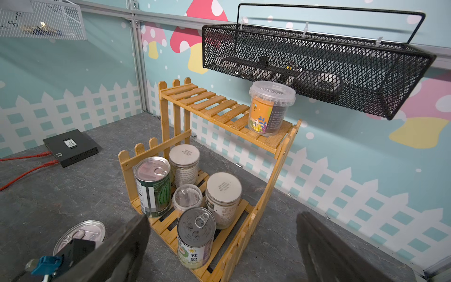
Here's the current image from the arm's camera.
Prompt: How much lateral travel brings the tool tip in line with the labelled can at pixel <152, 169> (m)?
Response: 0.160 to the left

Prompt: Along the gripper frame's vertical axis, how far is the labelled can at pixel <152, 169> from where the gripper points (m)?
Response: 0.134 down

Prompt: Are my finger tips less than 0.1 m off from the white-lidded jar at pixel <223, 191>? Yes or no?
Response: No

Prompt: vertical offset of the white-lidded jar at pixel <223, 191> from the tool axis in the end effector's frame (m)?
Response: 0.177 down

